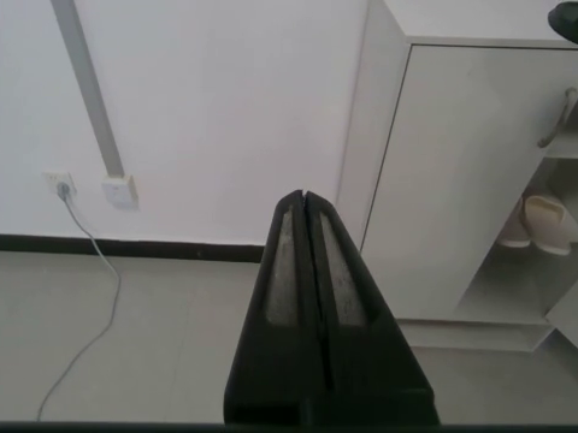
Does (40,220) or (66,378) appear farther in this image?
(40,220)

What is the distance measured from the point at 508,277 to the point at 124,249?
3.837ft

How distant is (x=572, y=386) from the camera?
1.08m

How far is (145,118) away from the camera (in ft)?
3.12

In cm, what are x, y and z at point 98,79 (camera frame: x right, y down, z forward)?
(-44.3, -31.6, 88.6)

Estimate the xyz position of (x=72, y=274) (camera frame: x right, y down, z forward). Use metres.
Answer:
(-0.698, 0.188, 1.223)

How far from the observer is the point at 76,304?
1.15m

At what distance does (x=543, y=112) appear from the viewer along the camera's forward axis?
0.62 metres

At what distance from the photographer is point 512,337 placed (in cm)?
114.9

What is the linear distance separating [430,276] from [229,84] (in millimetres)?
633

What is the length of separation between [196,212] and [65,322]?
0.50 metres

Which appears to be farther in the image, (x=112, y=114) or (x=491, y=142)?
(x=112, y=114)

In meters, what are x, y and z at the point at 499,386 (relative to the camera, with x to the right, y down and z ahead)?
(0.565, 0.460, 1.069)

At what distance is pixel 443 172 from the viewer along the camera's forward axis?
0.70m

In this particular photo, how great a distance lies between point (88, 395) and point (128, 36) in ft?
2.87

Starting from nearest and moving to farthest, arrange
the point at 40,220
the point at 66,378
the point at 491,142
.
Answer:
the point at 491,142 < the point at 66,378 < the point at 40,220

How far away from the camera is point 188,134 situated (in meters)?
0.98

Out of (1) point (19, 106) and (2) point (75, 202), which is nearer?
(1) point (19, 106)

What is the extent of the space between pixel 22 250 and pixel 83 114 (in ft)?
2.06

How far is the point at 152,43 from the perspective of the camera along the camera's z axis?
836 millimetres

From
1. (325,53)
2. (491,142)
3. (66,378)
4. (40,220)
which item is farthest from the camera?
(40,220)

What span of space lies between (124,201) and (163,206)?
109 mm

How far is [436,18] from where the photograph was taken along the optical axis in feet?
1.92
